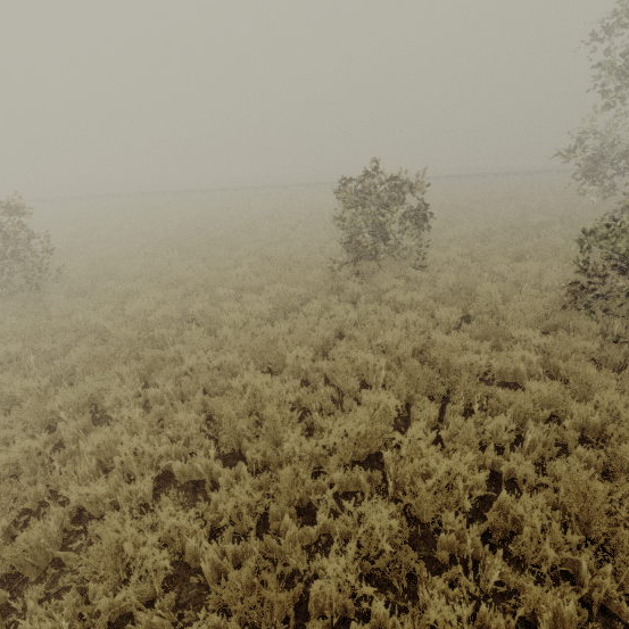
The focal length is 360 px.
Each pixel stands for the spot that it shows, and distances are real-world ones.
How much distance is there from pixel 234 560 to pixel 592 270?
25.5 ft

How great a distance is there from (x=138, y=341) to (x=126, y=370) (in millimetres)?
903

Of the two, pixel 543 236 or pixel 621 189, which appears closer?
pixel 543 236

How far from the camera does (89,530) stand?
4.18 meters

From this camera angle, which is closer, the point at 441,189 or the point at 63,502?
the point at 63,502

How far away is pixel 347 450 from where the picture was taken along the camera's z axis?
4.67 m

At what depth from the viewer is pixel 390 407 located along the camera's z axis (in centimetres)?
513

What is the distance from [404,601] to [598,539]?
206cm

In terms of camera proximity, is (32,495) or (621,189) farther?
(621,189)

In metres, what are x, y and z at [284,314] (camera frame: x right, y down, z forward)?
(-0.71, -0.01, 9.07)

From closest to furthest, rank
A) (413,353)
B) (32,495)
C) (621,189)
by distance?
1. (32,495)
2. (413,353)
3. (621,189)

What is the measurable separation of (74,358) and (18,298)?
500 cm

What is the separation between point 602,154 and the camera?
1186cm

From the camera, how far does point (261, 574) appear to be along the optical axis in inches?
130

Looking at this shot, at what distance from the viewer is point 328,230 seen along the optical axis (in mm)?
16972

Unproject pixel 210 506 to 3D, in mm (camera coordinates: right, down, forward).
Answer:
(-1153, 2161, 4197)

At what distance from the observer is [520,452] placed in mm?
4564

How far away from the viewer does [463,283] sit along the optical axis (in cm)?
937

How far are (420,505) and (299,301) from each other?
6086 millimetres

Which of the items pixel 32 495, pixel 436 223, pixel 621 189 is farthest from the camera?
pixel 621 189

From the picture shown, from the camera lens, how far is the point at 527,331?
21.7ft

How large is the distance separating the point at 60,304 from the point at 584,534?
474 inches
